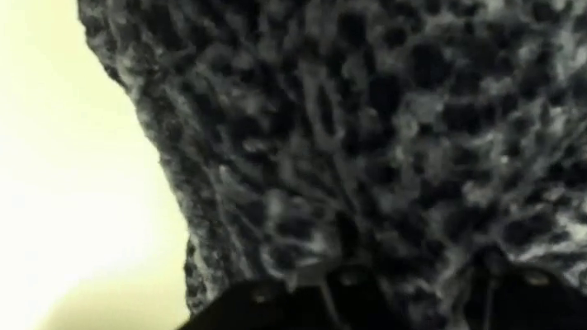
(1) Checking: how far is the spot at (192, 323) from my camera right now in m? A rough figure will do.
Solution: 0.11 m
(2) Estimate how far from the lens the spot at (10, 83) is. Use m. A rough figure will do.
Solution: 0.33 m
(3) Is it the case that the spot at (455, 327) is closer to the camera than the spot at (179, 304)?
Solution: yes
(4) Give me the direct distance from the spot at (192, 323) to the spot at (2, 242). Use m. A rough figure will do.
Solution: 0.32 m
(5) Determine whether the spot at (33, 234) is positioned at a distance of less than 0.6 m from the camera.
Solution: yes
(6) Camera-to-spot at (60, 303) range in m? A rough figure will do.
Solution: 0.40 m
